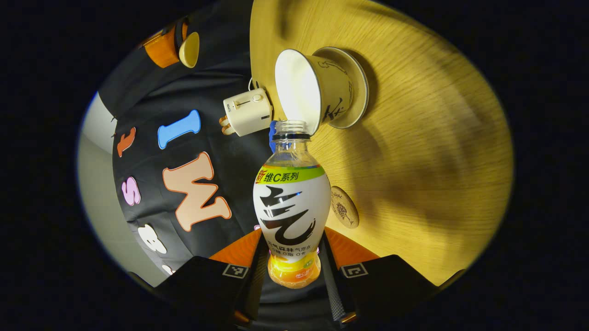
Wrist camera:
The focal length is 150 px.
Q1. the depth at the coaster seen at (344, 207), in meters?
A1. approximately 0.242 m

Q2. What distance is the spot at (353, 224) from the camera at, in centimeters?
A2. approximately 24.0 cm

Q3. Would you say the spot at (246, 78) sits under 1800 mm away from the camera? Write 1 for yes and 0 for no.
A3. 1

